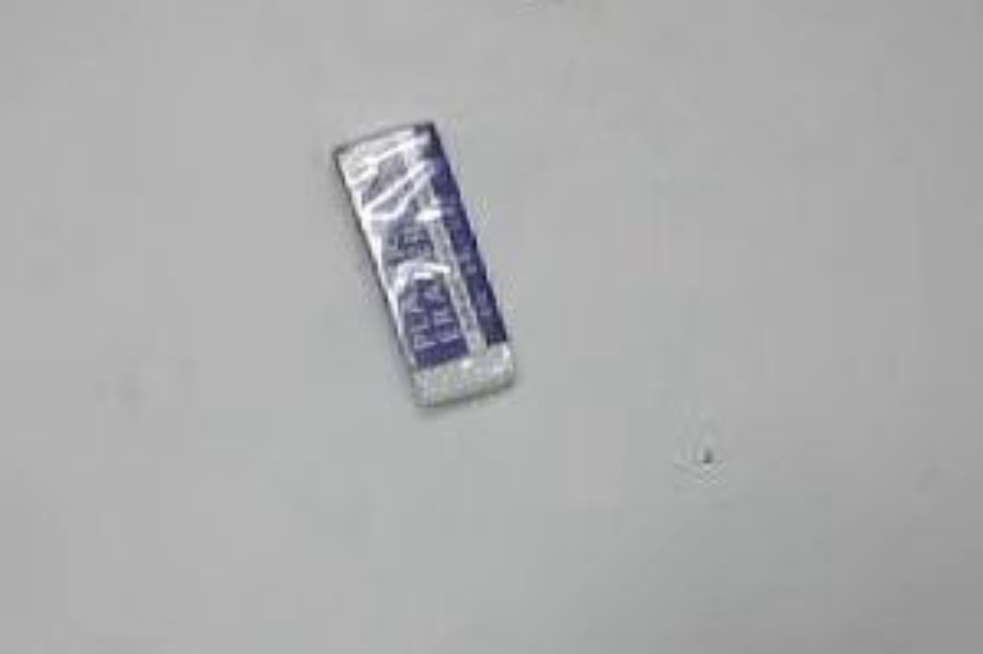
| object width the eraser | 0.02 meters. |
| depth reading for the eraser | 0.29 meters. |
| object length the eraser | 0.05 meters. |
